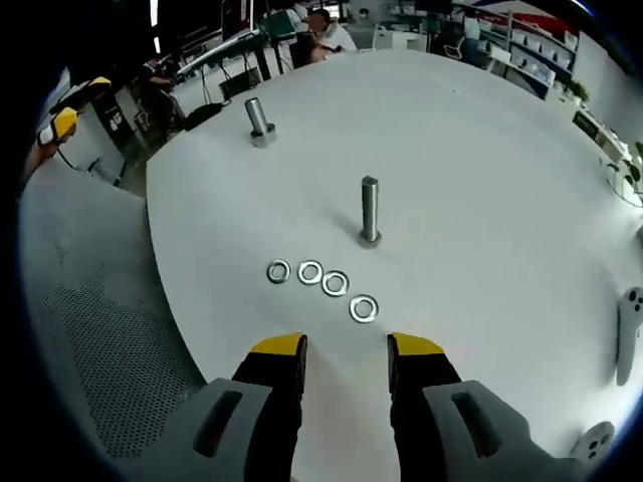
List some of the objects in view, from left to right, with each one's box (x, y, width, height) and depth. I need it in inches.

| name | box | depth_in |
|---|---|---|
| silver metal bolt | [245, 97, 31, 51] | 9.3 |
| metal washer | [350, 294, 29, 29] | 5.3 |
| silver metal bolt | [360, 176, 22, 72] | 5.9 |

